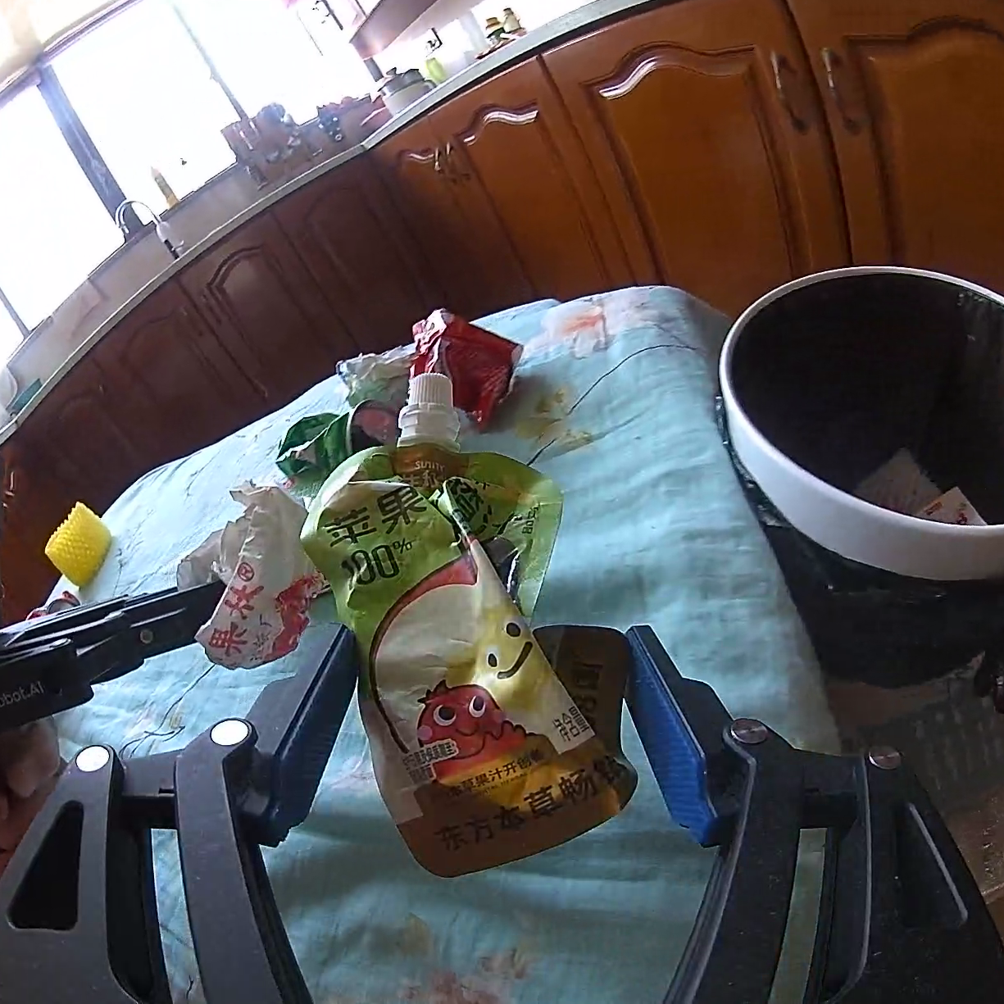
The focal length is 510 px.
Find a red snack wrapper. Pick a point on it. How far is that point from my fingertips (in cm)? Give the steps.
Where the fingertips would meet: pixel (487, 641), depth ~ 12.9 cm
Red snack wrapper: pixel (475, 358), depth ~ 30.1 cm
Ahead = object depth - fingertip depth = 30.1 - 12.9 = 17.2 cm
Right of the fingertips ~ -0.6 cm
Down from the fingertips ~ -12.4 cm
Straight-line distance = sqrt(ahead**2 + right**2 + down**2) = sqrt(17.2**2 + (-0.6)**2 + (-12.4)**2) = 21.2 cm
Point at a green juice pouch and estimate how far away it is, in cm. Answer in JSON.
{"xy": [489, 765], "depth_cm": 8.8}
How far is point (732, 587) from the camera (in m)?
0.159
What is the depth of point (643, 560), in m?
0.184
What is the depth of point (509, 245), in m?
1.136
